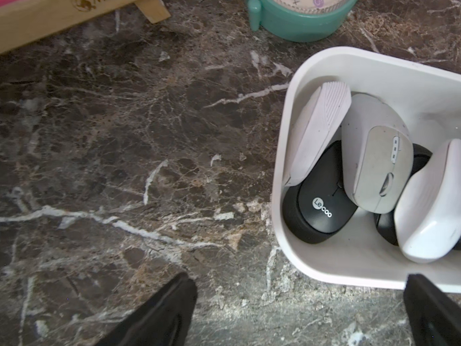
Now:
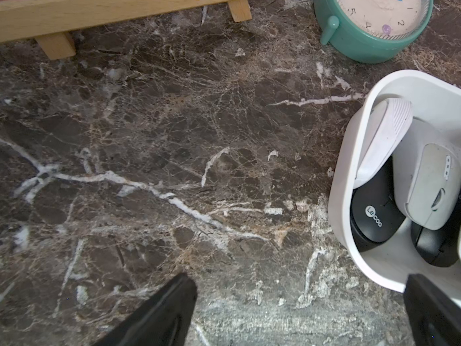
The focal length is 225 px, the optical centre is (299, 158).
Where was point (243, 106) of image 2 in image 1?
[176, 114]
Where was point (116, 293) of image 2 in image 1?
[75, 321]
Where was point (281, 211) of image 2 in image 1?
[232, 215]
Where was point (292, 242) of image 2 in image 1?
[248, 243]
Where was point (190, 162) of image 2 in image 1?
[128, 182]
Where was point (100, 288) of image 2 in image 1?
[58, 319]
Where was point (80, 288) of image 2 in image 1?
[39, 322]
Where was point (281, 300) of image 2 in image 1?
[244, 301]
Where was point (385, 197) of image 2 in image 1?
[334, 185]
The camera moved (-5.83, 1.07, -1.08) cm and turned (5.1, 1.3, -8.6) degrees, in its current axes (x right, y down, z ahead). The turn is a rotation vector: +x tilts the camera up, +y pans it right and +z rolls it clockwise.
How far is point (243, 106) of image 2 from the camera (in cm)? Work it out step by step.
Match in image 1: (176, 114)
Lens distortion: small
With the camera's turn undone = (176, 114) rotated by (-5.1, -1.3, 8.6) degrees = (178, 116)
Shift in x = 178 - 243 = -65 px
Pixels from centre = 178 - 299 = -121 px
Depth = (focal length · move right - pixels from centre · move ahead) / shift = (225 · (-5.83) - (-121) · (-1.08)) / (-65) = (-1311.75 - 130.68) / (-65) = -1442.43 / (-65) = 22.2 cm
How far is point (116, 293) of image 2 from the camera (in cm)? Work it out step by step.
Match in image 1: (75, 321)
Lens distortion: small, but non-square pixels can throw off triangulation
Depth ≈ 17.8 cm
